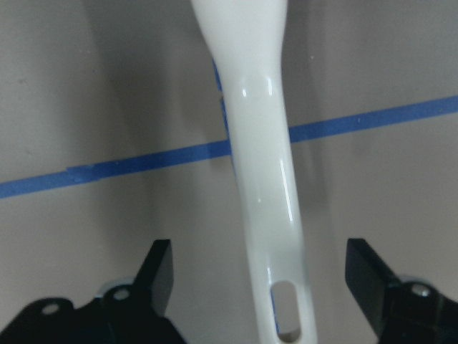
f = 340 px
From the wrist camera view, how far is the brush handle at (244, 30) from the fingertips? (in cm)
9.8 centimetres
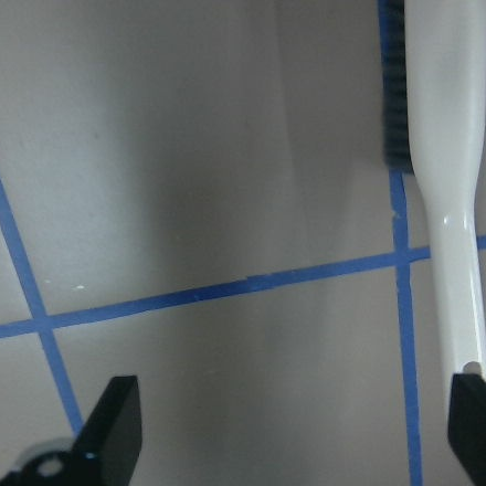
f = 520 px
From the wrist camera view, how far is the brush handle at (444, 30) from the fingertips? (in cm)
18.1 centimetres
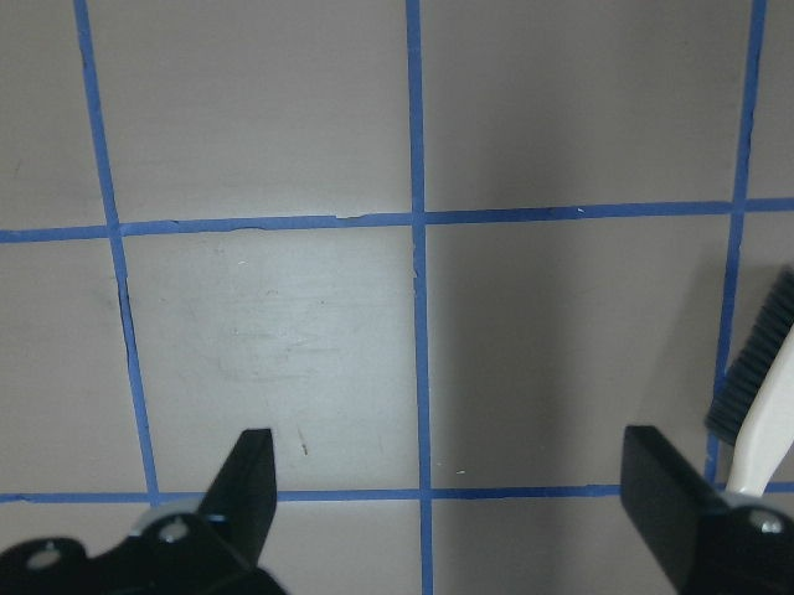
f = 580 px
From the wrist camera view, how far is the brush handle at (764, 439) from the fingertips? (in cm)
36.3 centimetres
